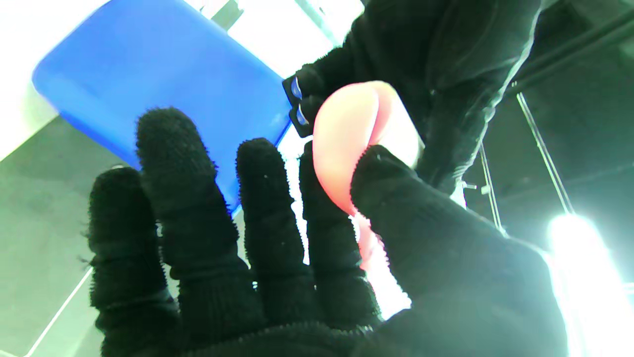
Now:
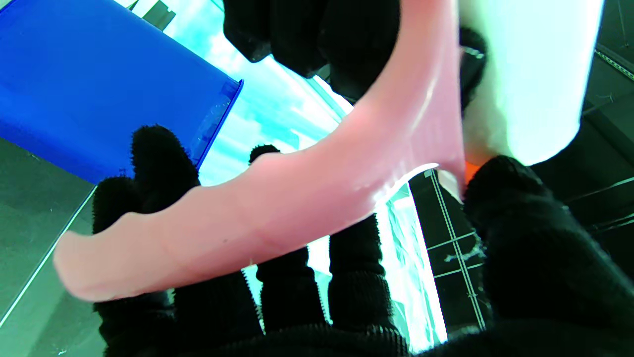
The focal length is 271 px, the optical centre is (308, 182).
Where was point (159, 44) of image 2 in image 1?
[226, 48]
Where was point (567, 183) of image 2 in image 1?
out of view
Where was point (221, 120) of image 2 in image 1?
[280, 131]
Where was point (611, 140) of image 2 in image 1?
out of view
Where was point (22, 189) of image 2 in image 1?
[93, 177]
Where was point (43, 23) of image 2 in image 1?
[123, 26]
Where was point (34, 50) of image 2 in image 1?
[114, 54]
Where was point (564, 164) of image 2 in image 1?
out of view
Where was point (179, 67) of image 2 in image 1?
[244, 74]
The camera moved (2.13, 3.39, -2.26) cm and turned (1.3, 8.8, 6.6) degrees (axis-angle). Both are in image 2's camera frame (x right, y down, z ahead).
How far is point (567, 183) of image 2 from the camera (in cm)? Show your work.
In image 1: out of view, so can't triangulate
Depth by eye ≈ 265.1 cm
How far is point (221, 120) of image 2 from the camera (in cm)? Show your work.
In image 1: (280, 131)
Lens distortion: small
Corrected for the turn = (280, 131) rotated by (-1.3, -8.8, -6.6) degrees = (232, 142)
Disparity in y = 142 - 120 = 22 px
Pixels from centre = 142 - 182 = -40 px
Depth = (focal length · move down - pixels from centre · move ahead) / disparity = (271 · 3.39 - (-40) · (-2.26)) / 22 = (918.69 - 90.4) / 22 = 828.29 / 22 = 37.6 cm
